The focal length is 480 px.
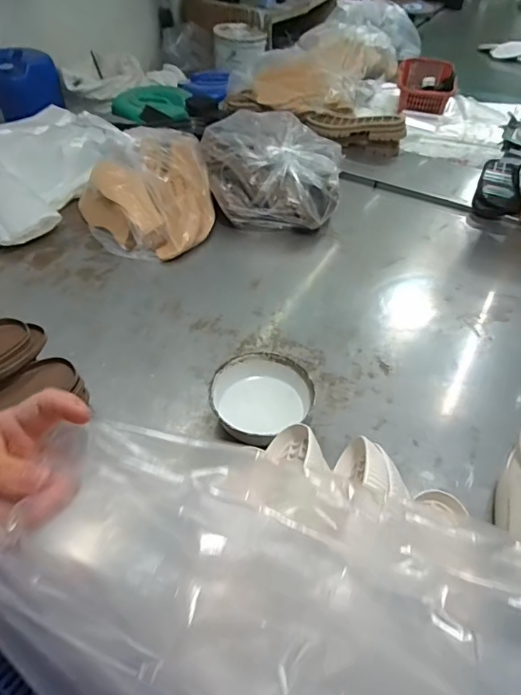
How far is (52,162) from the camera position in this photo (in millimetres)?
1184

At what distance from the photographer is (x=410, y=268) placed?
1002 mm

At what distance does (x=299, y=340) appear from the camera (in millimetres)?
845

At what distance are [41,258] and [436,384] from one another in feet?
2.711

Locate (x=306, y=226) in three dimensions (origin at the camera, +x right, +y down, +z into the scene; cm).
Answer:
(9.9, -26.2, 103.7)

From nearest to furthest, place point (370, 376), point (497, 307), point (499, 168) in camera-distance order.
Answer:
point (370, 376), point (497, 307), point (499, 168)

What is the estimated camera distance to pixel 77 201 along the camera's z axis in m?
1.118

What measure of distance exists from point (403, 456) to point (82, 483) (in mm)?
504

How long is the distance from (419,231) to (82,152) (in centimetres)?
87.9

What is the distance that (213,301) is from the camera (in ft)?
3.005

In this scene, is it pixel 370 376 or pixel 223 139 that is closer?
pixel 370 376

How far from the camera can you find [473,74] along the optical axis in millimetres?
2414

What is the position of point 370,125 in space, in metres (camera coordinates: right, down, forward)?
(0.285, -0.575, 1.243)

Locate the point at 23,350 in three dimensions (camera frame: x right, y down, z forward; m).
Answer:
(-0.344, 0.005, 0.695)

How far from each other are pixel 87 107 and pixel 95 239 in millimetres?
1364

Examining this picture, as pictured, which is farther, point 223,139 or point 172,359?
point 223,139

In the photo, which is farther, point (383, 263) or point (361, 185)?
point (361, 185)

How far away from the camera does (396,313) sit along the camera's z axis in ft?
2.905

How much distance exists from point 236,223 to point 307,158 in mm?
206

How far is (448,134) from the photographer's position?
4.366 ft

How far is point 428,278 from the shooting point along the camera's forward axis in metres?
0.988

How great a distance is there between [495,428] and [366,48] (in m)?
1.399

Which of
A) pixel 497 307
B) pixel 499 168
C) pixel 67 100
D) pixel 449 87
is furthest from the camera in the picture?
pixel 67 100
